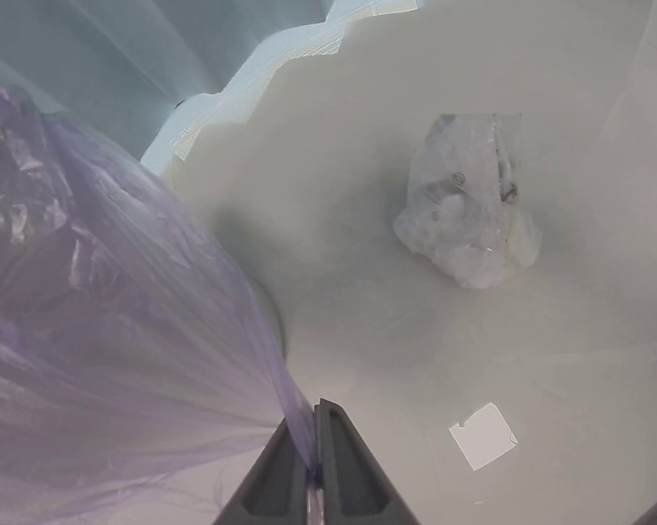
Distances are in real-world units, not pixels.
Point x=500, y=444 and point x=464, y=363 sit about 68 mm from each other.
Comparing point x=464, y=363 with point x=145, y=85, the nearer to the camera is point x=464, y=363.
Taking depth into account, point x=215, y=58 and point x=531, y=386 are 562 mm apart.
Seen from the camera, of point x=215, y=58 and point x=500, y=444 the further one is point x=215, y=58.
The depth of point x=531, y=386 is 155 mm.
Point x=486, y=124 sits 129 mm from the camera.
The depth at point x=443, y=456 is 160 mm.
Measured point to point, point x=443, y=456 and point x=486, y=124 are 221 mm apart.
